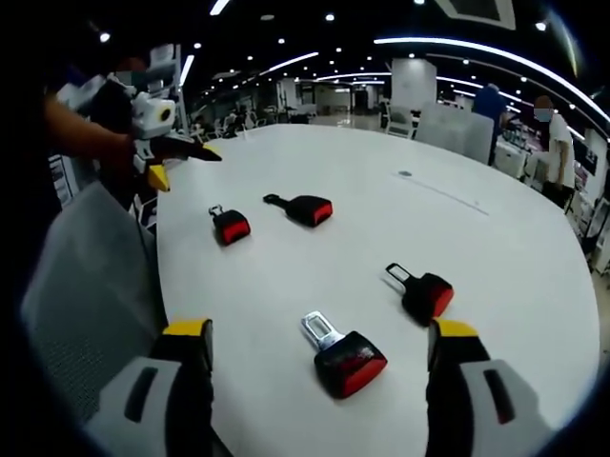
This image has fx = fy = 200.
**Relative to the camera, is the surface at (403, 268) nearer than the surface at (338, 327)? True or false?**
false

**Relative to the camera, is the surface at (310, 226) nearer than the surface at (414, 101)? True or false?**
true

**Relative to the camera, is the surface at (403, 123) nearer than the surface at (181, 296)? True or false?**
false

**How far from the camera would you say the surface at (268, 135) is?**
It's 113.9 cm away.

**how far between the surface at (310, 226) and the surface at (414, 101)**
I'd say 559.1 cm.

